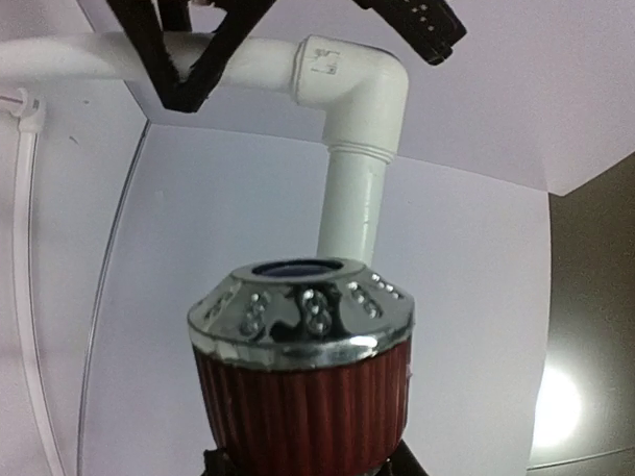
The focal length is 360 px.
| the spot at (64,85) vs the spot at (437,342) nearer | the spot at (64,85) |
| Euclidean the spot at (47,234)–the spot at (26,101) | 20.0 centimeters |
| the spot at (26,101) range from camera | 28.8 centimeters |
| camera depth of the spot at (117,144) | 56.1 centimeters |
